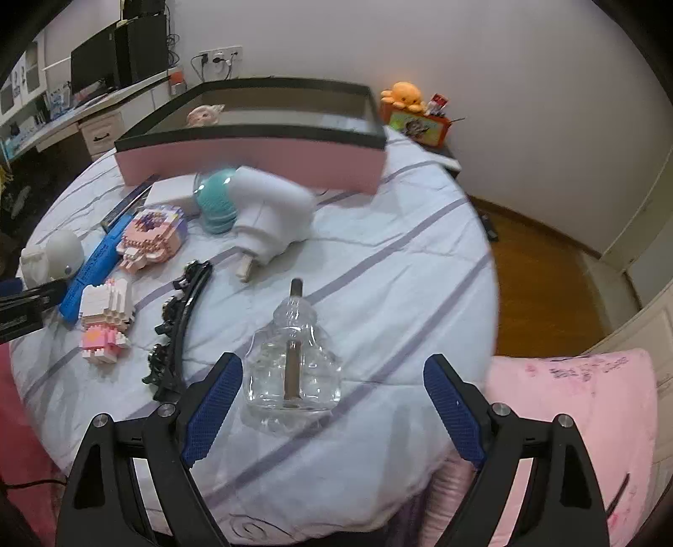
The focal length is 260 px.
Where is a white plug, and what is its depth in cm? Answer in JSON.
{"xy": [269, 215], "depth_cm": 14.7}
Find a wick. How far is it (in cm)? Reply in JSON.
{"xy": [292, 358], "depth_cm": 12.2}
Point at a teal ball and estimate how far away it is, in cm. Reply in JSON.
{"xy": [217, 204], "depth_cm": 17.3}
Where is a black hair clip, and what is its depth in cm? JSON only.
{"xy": [179, 324], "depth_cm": 12.9}
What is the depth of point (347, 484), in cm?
10.0
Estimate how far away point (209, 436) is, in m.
0.073
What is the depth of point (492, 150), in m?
1.176
